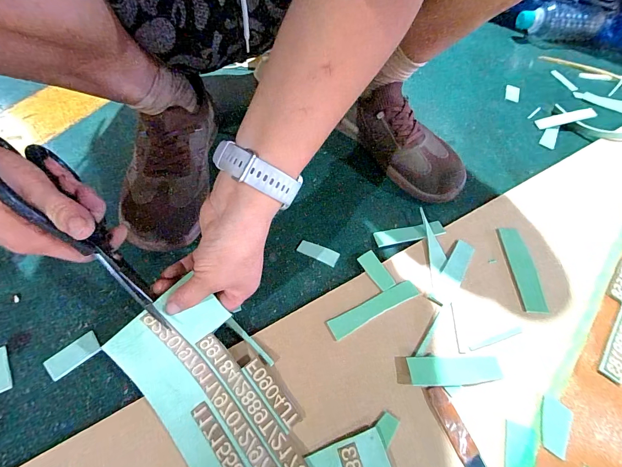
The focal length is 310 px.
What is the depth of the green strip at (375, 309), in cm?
33.9
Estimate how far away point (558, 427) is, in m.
0.284
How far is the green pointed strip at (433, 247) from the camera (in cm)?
38.0
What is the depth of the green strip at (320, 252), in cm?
37.8
